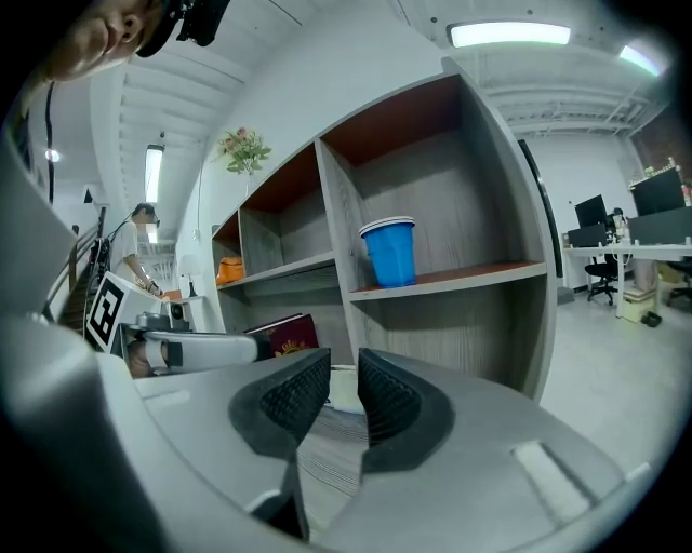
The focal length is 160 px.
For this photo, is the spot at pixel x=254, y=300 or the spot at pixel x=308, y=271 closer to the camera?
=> spot at pixel x=308, y=271
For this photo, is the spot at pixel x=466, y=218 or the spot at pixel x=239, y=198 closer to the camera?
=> spot at pixel x=466, y=218
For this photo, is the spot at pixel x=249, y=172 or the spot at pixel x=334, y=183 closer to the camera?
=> spot at pixel x=334, y=183
